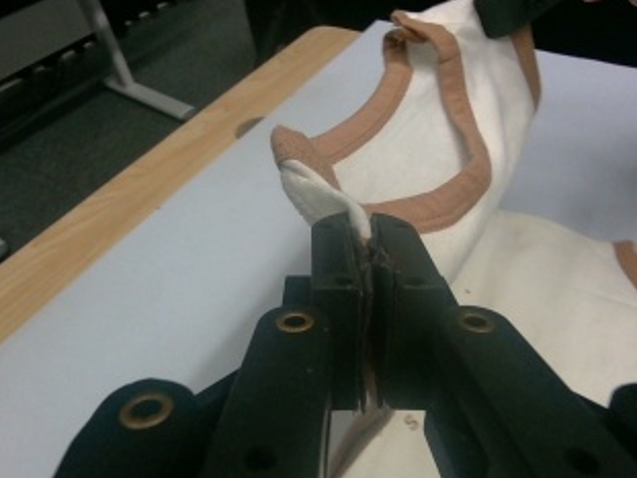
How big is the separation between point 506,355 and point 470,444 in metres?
0.014

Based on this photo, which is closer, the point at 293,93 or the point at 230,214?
the point at 230,214

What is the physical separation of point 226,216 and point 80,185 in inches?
50.21

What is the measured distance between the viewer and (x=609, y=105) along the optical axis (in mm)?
427

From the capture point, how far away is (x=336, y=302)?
8.1 centimetres

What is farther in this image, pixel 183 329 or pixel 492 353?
pixel 183 329

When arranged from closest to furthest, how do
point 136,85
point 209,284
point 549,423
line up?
1. point 549,423
2. point 209,284
3. point 136,85

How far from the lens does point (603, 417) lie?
6.0 cm

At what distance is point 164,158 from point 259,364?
450 mm

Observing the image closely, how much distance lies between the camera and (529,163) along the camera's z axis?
15.11 inches

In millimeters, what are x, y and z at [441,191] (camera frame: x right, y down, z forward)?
(45, -17, 162)

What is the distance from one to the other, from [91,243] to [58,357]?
0.130 meters

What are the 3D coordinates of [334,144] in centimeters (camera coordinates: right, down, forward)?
(0.6, -3.5, 16.4)

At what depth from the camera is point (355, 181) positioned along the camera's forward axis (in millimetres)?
161

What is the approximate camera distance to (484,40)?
0.199 m

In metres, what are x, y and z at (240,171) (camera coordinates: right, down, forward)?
(-0.073, -0.063, 0.416)

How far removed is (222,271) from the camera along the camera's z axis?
1.108 feet

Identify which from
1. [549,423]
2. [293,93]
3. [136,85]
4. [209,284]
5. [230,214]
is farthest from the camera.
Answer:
[136,85]

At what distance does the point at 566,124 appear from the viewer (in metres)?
0.415

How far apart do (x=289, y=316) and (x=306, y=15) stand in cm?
151.7

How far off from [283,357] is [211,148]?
1.448ft

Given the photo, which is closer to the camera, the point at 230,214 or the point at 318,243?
the point at 318,243

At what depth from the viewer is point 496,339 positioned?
69mm
